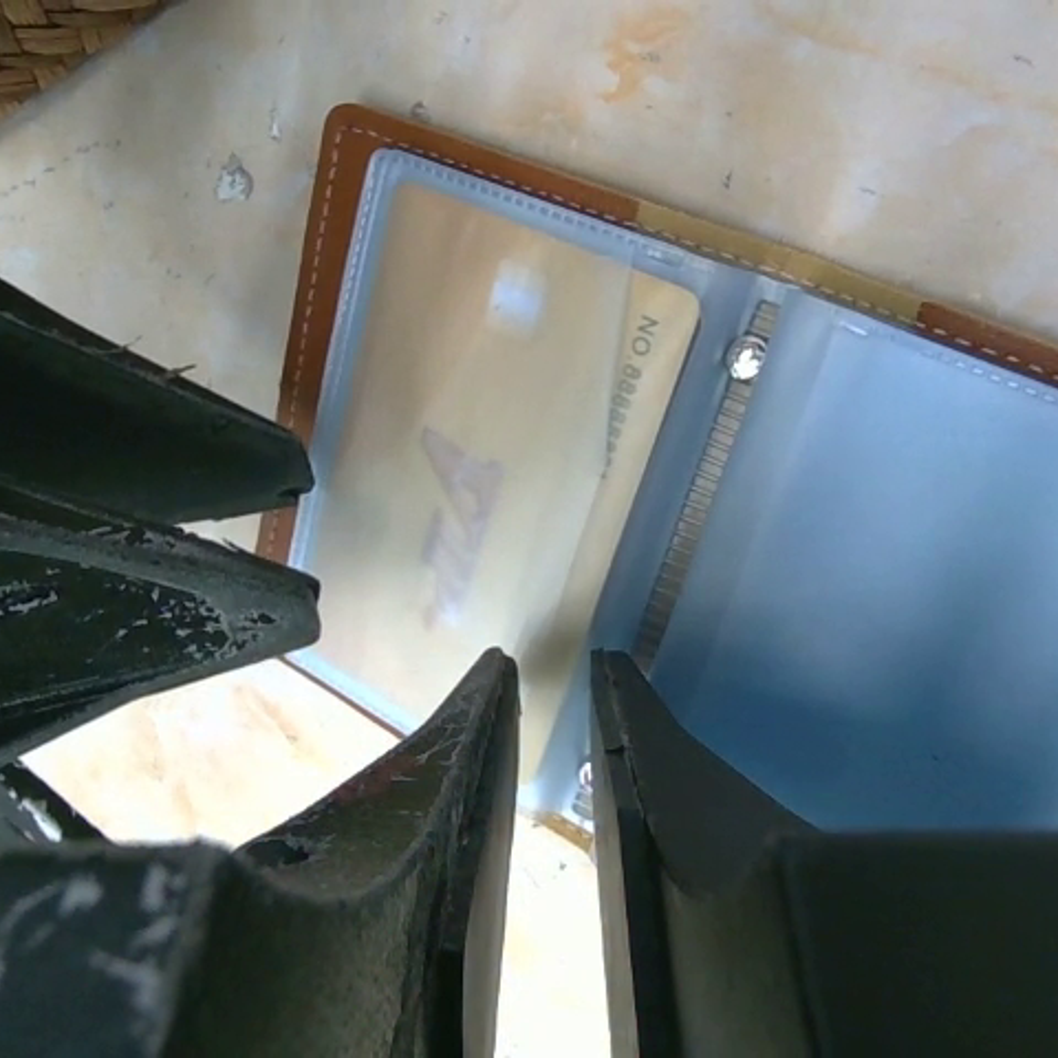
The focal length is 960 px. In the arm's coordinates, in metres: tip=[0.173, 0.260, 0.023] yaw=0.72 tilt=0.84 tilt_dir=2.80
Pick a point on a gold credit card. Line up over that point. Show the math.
Gold credit card: at (521, 353)
Going straight down, the gripper lands at: (557, 666)
Offset right in the picture ≈ -0.005 m
Offset up in the picture ≈ 0.049 m
Picture right, in the arm's axes = (cos(yaw), sin(yaw)) = (cos(0.72), sin(0.72)) = (0.752, 0.659)
Picture up, in the arm's axes = (-sin(yaw), cos(yaw)) = (-0.659, 0.752)
Move = offset right × picture right + offset up × picture up = -0.005 × (0.752, 0.659) + 0.049 × (-0.659, 0.752) = (-0.036, 0.034) m
Goal = tip + move = (0.173, 0.260) + (-0.036, 0.034) = (0.137, 0.294) m
Length of the move = √((-0.036)² + 0.034²) = 0.050 m
Already lined up (within 0.02 m)? 0.050 ≥ 0.02, so no
